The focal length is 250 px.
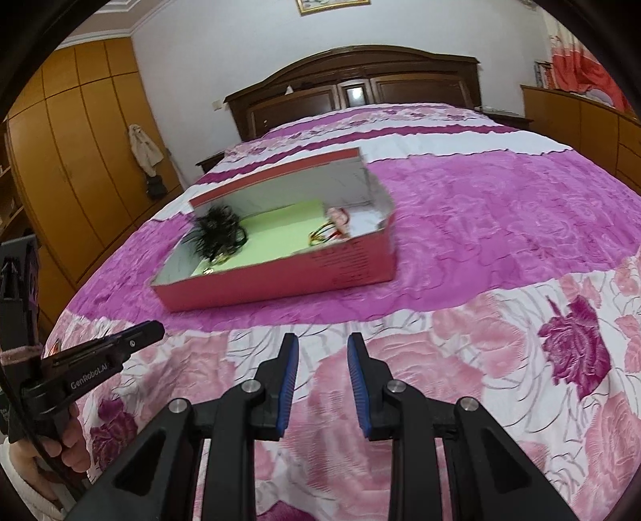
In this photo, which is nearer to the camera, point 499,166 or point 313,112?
point 499,166

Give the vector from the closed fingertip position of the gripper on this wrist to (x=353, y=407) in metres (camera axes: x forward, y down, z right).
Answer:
(0.008, 0.044, 0.019)

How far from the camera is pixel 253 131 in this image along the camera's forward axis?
1642mm

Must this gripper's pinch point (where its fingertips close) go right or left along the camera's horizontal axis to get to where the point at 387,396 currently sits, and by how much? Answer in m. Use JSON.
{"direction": "right", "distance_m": 0.021}

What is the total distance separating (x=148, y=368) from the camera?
0.201 metres

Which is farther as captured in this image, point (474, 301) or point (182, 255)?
point (182, 255)

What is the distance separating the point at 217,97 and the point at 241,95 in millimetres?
252

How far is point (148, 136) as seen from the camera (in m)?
1.595

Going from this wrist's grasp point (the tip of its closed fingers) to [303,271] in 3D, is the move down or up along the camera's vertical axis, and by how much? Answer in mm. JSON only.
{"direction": "up", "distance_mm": 42}

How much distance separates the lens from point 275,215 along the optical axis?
1.134 ft

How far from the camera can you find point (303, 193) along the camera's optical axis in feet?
1.066

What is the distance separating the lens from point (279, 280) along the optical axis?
0.701 feet

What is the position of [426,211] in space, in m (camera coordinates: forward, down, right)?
(0.269, -0.081, 0.126)

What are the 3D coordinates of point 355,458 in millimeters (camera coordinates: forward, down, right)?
(111, 102, 19)

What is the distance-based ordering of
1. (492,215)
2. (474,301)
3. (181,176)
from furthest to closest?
(181,176), (492,215), (474,301)

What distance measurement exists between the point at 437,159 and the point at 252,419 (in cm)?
53.2

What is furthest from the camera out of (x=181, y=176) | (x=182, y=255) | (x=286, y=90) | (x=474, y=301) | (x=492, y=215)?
(x=181, y=176)

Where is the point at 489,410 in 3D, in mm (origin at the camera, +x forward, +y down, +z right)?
(106, 79, 101)

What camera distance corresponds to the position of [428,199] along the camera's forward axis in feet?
0.937

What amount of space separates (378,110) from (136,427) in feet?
5.000

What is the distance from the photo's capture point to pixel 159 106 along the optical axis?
1.561 meters

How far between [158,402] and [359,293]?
8.42 inches

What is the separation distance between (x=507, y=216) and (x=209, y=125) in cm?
234.2

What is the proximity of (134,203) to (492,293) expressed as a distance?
7.775 ft

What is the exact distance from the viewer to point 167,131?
1.756 metres

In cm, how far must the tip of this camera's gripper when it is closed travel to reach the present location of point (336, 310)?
7.6

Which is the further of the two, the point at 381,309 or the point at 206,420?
the point at 381,309
